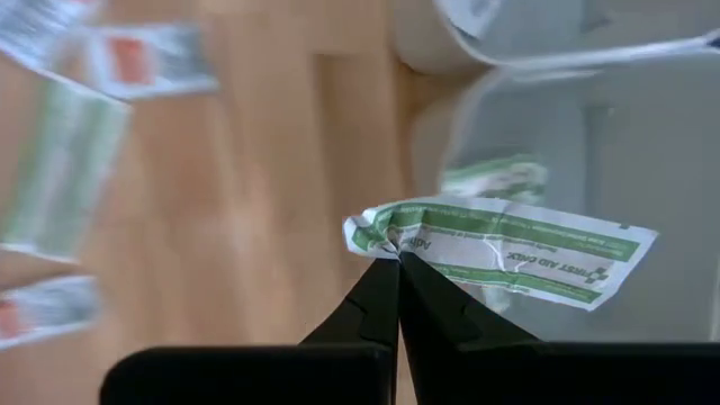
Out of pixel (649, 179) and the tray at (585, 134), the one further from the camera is the tray at (585, 134).
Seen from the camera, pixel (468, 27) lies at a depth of 0.20m.
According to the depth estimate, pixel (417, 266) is 0.09m from the camera.
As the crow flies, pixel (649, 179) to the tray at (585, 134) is 0.05m.
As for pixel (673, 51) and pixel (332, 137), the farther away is pixel (332, 137).
